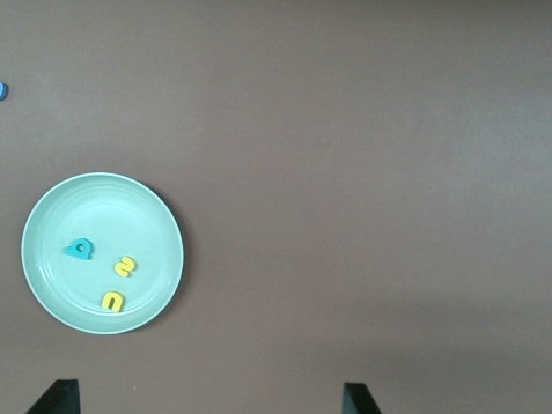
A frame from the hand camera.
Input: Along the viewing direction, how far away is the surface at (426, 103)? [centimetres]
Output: 56.1
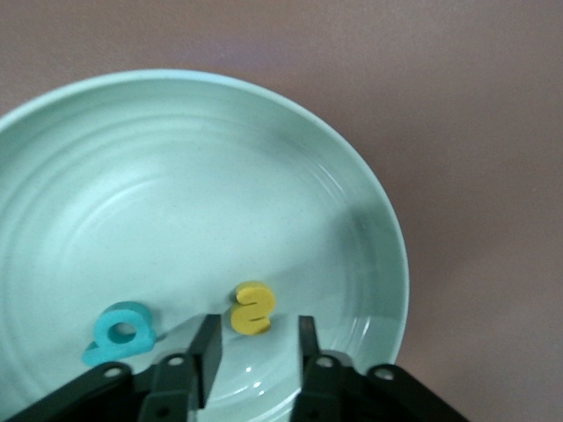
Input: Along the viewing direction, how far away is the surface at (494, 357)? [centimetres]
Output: 20.9
